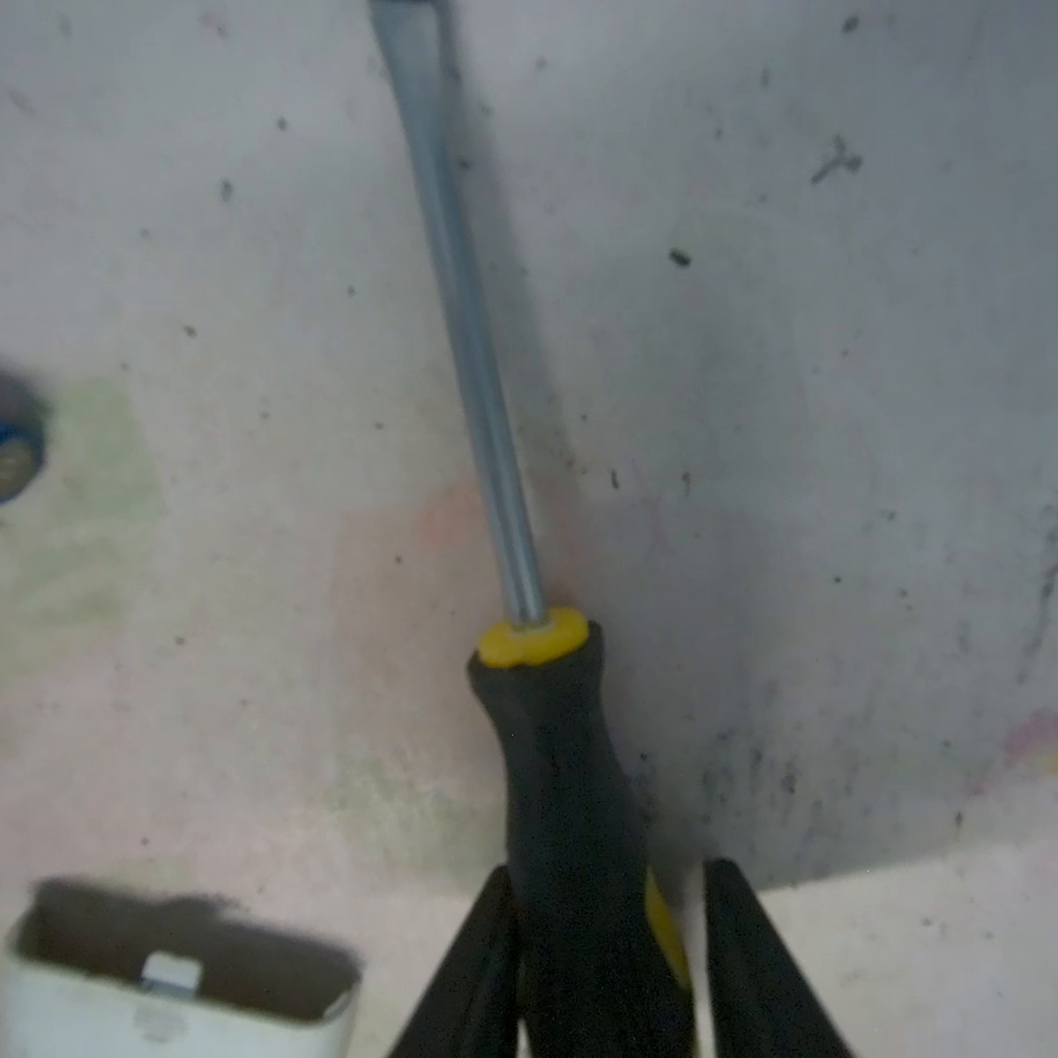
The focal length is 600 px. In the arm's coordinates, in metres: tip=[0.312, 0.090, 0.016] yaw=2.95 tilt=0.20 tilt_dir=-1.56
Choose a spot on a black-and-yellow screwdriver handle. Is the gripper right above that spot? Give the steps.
Black-and-yellow screwdriver handle: pixel (603, 979)
Where the gripper would land: (602, 895)
Offset right in the image ≈ 0.001 m
Offset up in the image ≈ 0.005 m (measured in the arm's xy plane; from this camera angle, the point appears below the landing spot)
Image right, in the arm's axes = (cos(yaw), sin(yaw)) = (cos(2.95), sin(2.95)) = (-0.982, 0.190)
Image up, in the arm's axes = (-sin(yaw), cos(yaw)) = (-0.190, -0.982)
Move = offset right · image right + offset up · image up = 0.001 · (-0.982, 0.190) + 0.005 · (-0.190, -0.982) = (-0.002, -0.005) m
New position = tip + move = (0.312, 0.090) + (-0.002, -0.005) = (0.310, 0.085) m
Length of the move = √((-0.002)² + (-0.005)²) = 0.005 m
Lined up (within 0.02 m)? 0.005 < 0.02, so yes
